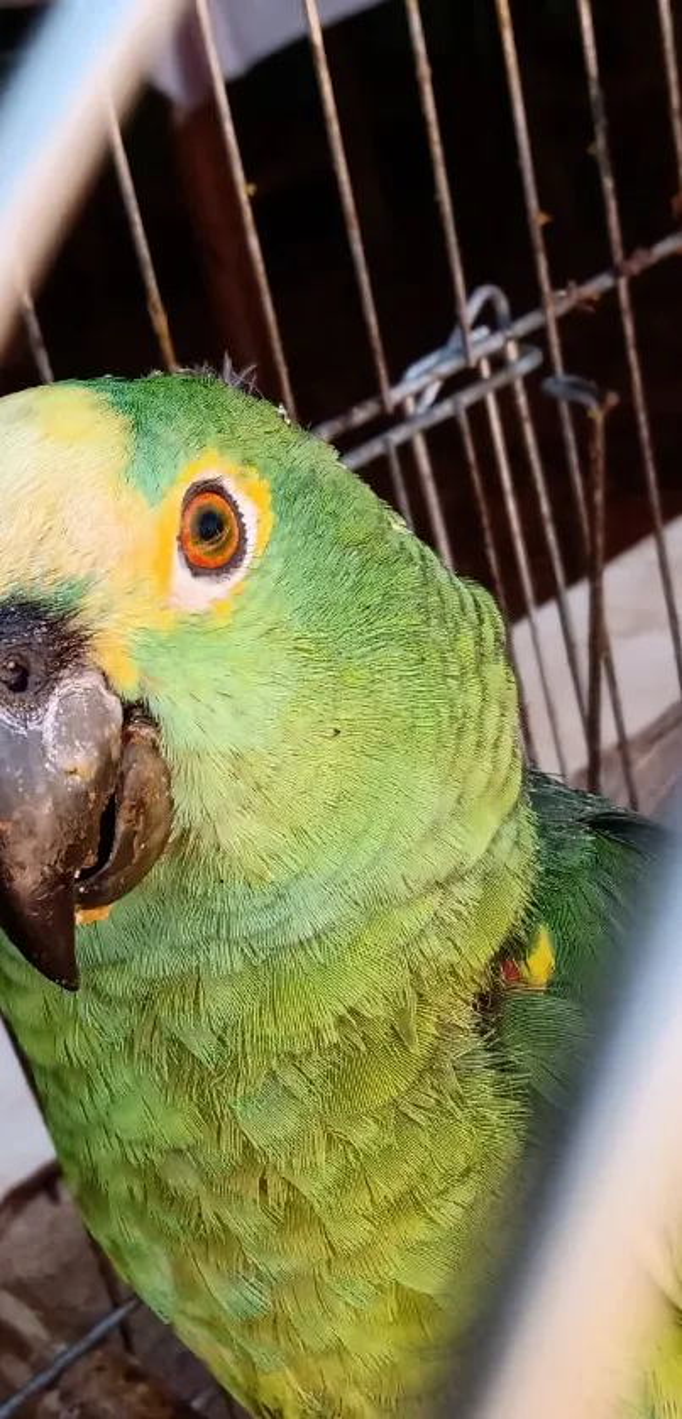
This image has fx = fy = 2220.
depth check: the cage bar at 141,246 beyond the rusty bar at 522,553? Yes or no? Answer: no
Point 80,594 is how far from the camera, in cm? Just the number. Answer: 23.2
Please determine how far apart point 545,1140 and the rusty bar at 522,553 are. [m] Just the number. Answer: 0.176
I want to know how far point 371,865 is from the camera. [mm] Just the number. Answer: 261
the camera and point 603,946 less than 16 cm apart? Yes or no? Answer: no
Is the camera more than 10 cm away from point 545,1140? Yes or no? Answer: yes
